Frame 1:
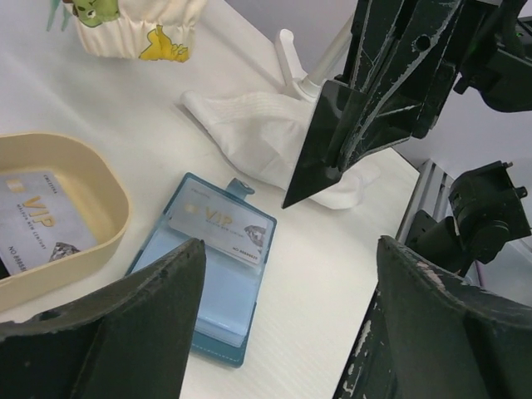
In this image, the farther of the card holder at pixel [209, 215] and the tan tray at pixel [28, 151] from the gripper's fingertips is the tan tray.
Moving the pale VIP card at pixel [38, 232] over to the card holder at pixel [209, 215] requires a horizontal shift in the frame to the right.
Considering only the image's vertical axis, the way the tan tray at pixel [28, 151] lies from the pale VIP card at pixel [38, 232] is up.
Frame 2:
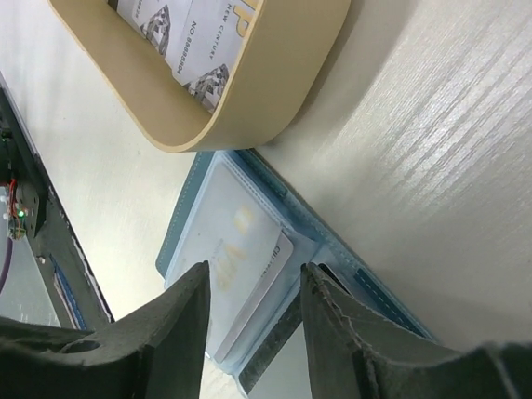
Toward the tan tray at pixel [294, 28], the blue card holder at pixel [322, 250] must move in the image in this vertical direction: up.
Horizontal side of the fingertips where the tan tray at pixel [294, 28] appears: right
